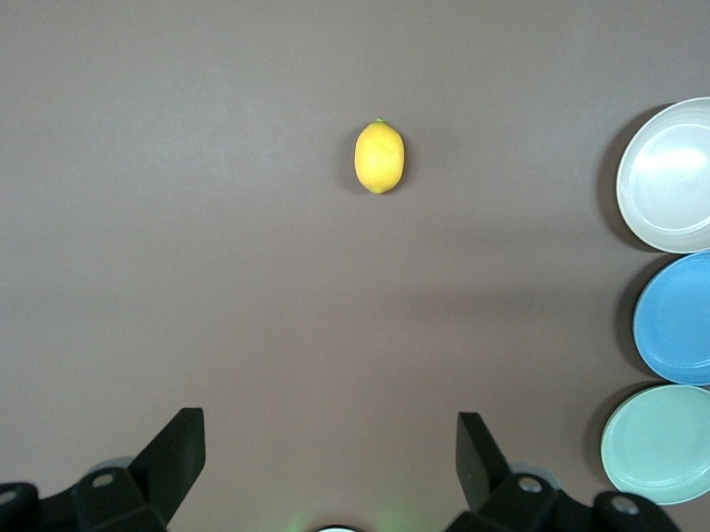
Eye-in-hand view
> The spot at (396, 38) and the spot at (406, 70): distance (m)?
0.04 metres
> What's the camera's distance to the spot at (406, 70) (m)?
0.56 metres
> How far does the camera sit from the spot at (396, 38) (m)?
0.55 metres
